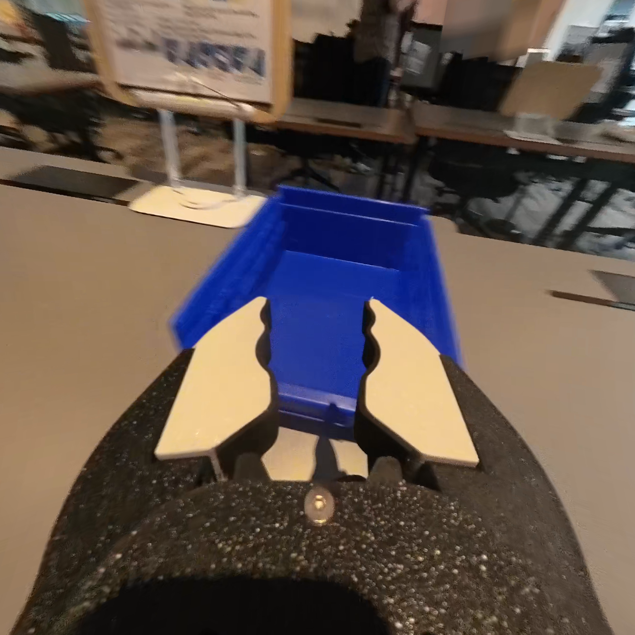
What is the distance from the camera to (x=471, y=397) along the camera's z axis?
0.074 m

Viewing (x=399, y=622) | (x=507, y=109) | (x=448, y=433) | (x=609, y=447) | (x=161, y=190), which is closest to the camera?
(x=399, y=622)

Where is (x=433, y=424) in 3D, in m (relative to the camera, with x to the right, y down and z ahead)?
(0.029, 0.027, 0.067)

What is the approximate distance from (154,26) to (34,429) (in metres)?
0.584

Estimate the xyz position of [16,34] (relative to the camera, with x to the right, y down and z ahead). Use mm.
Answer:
(-3709, -3481, 3278)

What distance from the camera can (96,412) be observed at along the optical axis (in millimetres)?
250

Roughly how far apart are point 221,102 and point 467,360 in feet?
1.805

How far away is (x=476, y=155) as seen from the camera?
143.8cm

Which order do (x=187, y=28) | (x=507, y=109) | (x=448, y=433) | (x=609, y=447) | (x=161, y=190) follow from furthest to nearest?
(x=507, y=109) > (x=161, y=190) > (x=187, y=28) > (x=609, y=447) > (x=448, y=433)

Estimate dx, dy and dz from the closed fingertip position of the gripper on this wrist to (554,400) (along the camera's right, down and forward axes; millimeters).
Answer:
(273, 106, 163)

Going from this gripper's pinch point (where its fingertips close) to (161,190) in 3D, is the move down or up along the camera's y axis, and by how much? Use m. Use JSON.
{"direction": "up", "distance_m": 0.258}

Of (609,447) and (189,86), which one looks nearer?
(609,447)

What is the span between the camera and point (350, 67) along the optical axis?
2278 millimetres

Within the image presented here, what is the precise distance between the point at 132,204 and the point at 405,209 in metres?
0.506

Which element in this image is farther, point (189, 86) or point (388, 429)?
point (189, 86)

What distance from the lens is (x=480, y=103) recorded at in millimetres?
1801

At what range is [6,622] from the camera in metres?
0.162

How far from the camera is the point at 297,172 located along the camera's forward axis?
2458 mm

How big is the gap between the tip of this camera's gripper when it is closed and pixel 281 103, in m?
0.466

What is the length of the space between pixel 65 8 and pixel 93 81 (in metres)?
5.214

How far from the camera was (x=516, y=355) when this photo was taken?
13.74 inches

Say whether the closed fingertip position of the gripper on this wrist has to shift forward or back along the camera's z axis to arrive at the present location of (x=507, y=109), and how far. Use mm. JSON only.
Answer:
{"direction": "forward", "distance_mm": 1221}

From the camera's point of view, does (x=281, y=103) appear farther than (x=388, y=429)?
Yes

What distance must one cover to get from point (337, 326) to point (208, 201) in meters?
0.394

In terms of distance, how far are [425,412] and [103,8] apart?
715mm

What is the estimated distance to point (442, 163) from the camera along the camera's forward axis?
1.830 meters

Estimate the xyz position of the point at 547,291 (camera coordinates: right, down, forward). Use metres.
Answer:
(0.403, -0.045, 0.466)
